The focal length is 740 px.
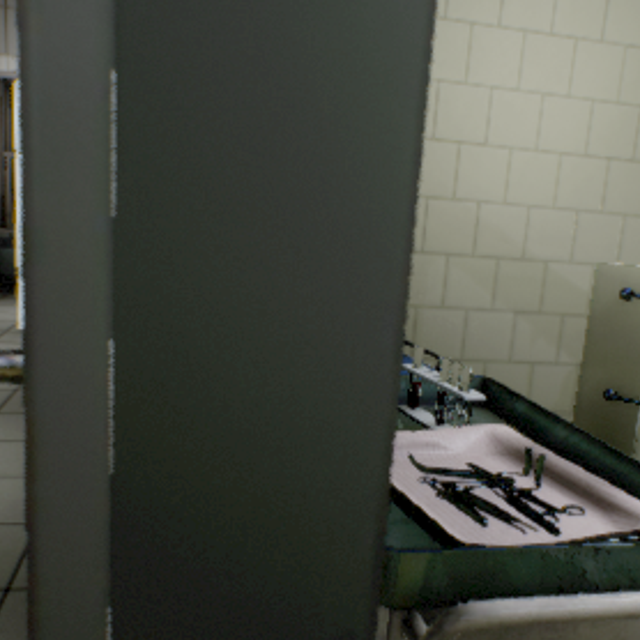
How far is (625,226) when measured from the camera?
356 centimetres

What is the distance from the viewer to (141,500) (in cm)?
59

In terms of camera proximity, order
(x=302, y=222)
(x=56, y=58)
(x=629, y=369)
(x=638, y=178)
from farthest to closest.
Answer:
(x=638, y=178) > (x=629, y=369) > (x=302, y=222) > (x=56, y=58)

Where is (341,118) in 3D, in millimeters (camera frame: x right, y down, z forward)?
(18, -149, 569)

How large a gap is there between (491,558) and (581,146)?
303cm

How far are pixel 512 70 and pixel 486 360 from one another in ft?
4.35

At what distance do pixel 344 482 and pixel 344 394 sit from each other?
77mm

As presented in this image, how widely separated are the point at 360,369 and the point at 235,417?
11 cm

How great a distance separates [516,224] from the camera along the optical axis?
3.47 m

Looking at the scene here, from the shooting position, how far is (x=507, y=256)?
349cm

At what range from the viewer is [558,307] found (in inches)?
140

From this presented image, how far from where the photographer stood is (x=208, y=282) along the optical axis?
0.57 metres

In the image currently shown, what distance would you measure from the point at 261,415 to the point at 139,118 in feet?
0.79

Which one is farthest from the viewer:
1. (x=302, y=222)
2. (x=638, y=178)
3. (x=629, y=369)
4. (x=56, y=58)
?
(x=638, y=178)

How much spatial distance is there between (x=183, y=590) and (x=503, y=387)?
1201mm

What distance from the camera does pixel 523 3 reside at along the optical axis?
3.32 meters

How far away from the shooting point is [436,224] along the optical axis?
3404 millimetres

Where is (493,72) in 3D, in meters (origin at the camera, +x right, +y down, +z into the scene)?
(0.78, -1.09, 3.34)

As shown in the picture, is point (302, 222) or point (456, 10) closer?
point (302, 222)

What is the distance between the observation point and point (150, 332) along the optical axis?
1.87 feet

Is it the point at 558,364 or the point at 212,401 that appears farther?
the point at 558,364

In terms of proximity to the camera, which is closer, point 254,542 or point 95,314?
point 95,314

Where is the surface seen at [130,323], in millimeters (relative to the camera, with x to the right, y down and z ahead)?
(-142, 5, 567)
